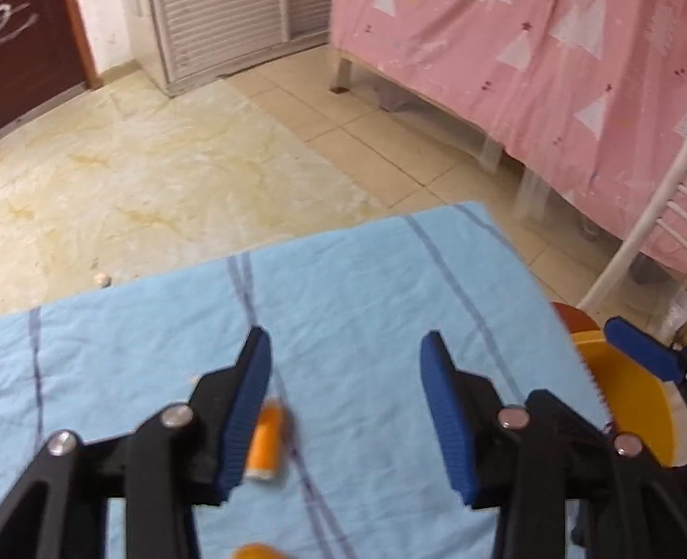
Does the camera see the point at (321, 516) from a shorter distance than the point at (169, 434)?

nope

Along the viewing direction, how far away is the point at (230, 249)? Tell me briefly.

132.4 cm or so.

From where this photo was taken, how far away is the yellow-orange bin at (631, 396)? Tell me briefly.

Around 43.7 cm.

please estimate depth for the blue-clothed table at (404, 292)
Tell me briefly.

33.4 cm from the camera.

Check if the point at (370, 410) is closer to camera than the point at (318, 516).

nope

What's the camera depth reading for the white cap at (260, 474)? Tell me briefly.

Its depth is about 23.5 cm.

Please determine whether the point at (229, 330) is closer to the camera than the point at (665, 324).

yep

